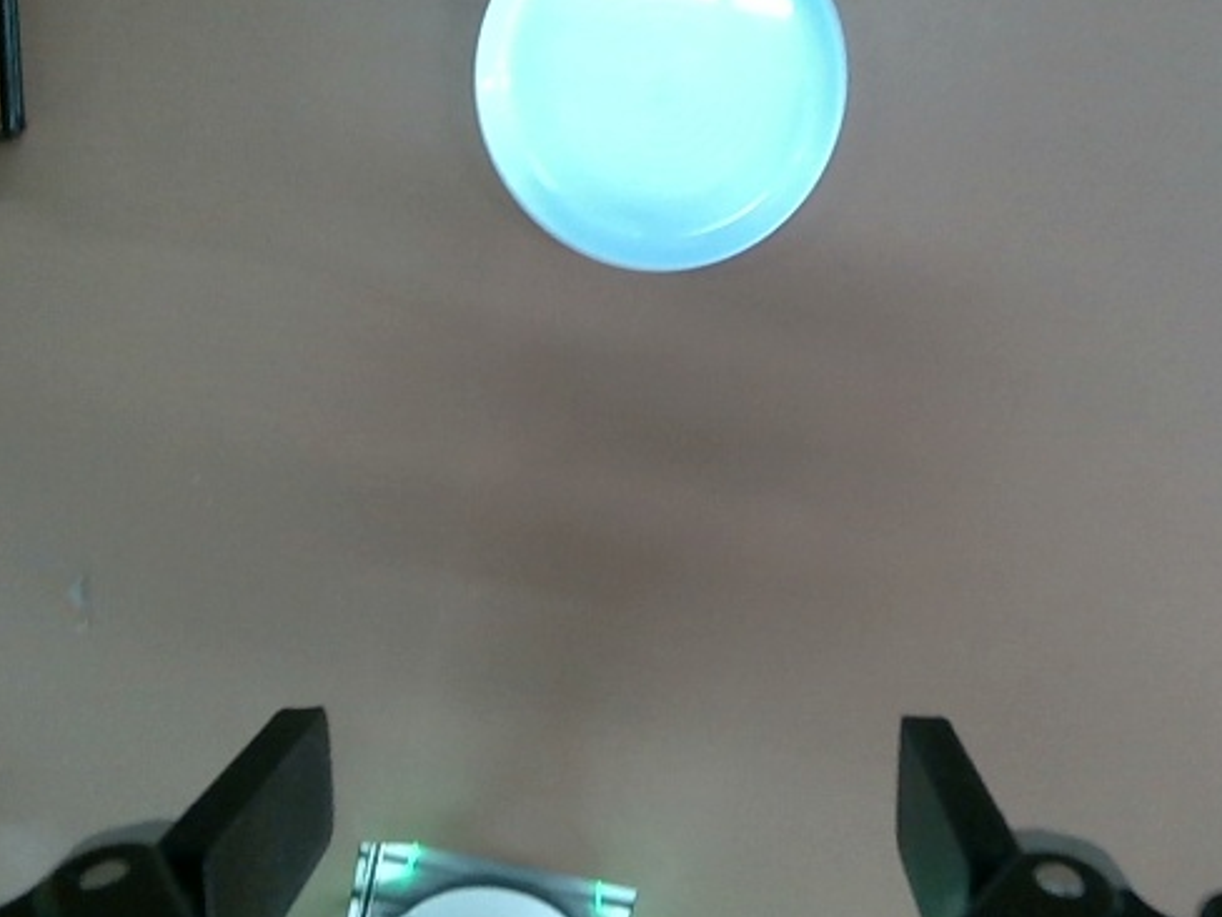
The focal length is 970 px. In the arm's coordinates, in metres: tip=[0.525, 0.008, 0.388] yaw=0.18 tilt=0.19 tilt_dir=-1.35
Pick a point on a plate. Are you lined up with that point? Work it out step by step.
Plate: at (662, 58)
Spot straight below the gripper: (653, 278)
Error right in the image ≈ 0.006 m
Error up in the image ≈ 0.116 m
Image right, in the arm's axes = (cos(yaw), sin(yaw)) = (cos(0.18), sin(0.18)) = (0.984, 0.179)
Image up, in the arm's axes = (-sin(yaw), cos(yaw)) = (-0.179, 0.984)
Move = error right × image right + error up × image up = 0.006 × (0.984, 0.179) + 0.116 × (-0.179, 0.984) = (-0.015, 0.115) m
Target = tip + move = (0.525, 0.008) + (-0.015, 0.115) = (0.510, 0.123) m
Length of the move = √((-0.015)² + 0.115²) = 0.116 m
Lined up (within 0.02 m)? 0.116 ≥ 0.02, so no
